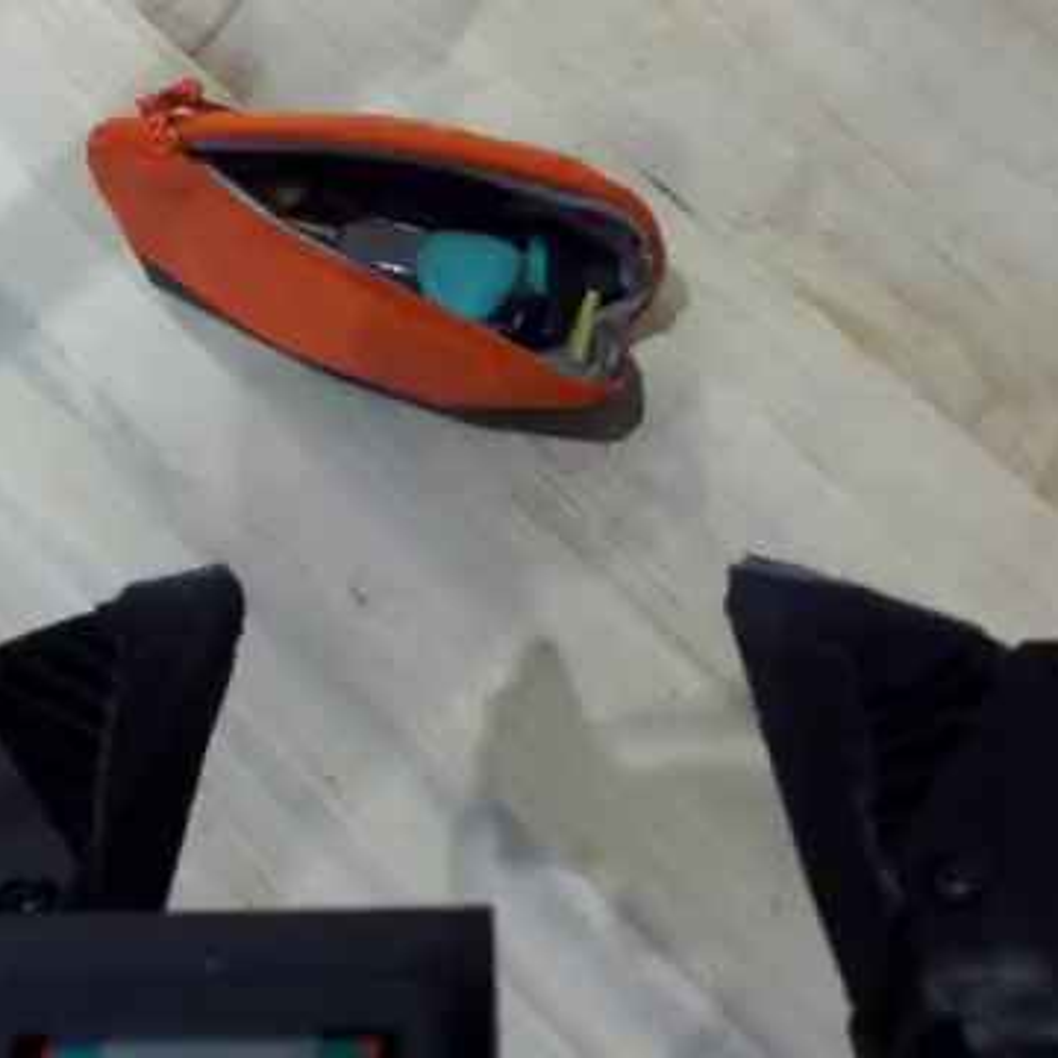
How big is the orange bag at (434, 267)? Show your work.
Actual span ≈ 22.1 cm
Edges: (101, 192), (637, 314)
Apparent span = √((637 − 101)² + (314 − 192)²) = 550 px
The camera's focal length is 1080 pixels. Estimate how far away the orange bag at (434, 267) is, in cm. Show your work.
Distance = focal length × actual span ÷ apparent span = 1080 × 22.1 ÷ 550 = 43.4 cm
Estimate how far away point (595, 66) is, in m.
0.45
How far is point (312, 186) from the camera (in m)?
0.43
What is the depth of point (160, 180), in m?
0.41
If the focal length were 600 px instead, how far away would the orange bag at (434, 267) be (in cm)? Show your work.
Distance = focal length × actual span ÷ apparent span = 600 × 22.1 ÷ 550 = 24.1 cm
